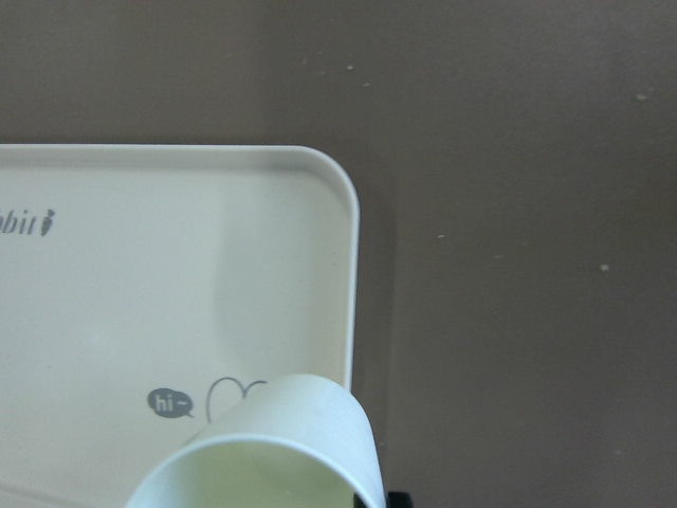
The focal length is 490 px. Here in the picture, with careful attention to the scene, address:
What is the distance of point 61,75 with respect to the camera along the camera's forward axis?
30.2 cm

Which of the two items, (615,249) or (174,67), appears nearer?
(615,249)

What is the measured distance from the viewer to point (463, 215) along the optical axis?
0.238m

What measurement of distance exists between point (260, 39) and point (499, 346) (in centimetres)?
20.5

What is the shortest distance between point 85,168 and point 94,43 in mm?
78

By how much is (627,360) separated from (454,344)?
0.075 metres

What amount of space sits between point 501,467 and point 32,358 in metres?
0.277

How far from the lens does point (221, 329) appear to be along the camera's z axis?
0.871ft

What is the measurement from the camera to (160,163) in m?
0.278

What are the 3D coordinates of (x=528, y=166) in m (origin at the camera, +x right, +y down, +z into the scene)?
(0.089, -0.040, 0.228)

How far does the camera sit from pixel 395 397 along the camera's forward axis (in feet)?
0.800

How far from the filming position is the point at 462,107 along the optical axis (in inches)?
9.34

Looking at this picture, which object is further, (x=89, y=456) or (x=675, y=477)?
(x=89, y=456)

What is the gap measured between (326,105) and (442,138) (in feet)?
0.207

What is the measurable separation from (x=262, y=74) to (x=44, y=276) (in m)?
0.181

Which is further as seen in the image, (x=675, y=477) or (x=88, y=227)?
(x=88, y=227)

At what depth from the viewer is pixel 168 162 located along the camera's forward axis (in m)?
0.276

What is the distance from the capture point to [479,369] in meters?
0.234

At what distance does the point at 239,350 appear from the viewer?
26.2 cm

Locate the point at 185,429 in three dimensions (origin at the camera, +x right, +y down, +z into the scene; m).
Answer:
(-0.085, 0.098, 0.270)

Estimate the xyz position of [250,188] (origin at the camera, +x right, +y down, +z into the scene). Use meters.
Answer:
(-0.048, -0.034, 0.264)
